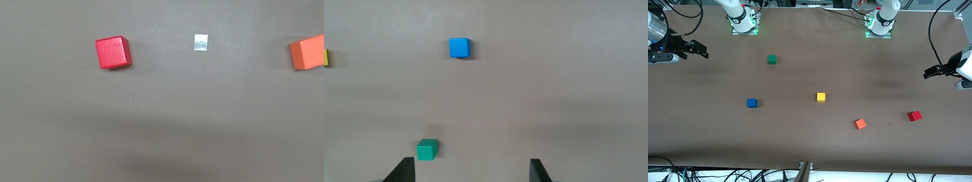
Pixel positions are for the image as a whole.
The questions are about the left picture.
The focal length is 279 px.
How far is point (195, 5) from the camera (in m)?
0.508
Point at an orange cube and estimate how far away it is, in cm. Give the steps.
Pixel: (311, 50)
Edges: (307, 38), (315, 67)
Span in pixels = √((315 − 307)² + (67 − 38)²) = 30 px
Physical span ≈ 5.2 cm
Depth = focal length × physical span ÷ span in pixels = 279 × 5.2 ÷ 30 = 48.4 cm
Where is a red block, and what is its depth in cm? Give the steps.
Pixel: (114, 52)
Edges: (110, 36), (116, 68)
Span in pixels = √((116 − 110)² + (68 − 36)²) = 33 px
Physical span ≈ 5.5 cm
Depth = focal length × physical span ÷ span in pixels = 279 × 5.5 ÷ 33 = 46.5 cm
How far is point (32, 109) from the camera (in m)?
0.558
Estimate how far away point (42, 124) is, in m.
0.564
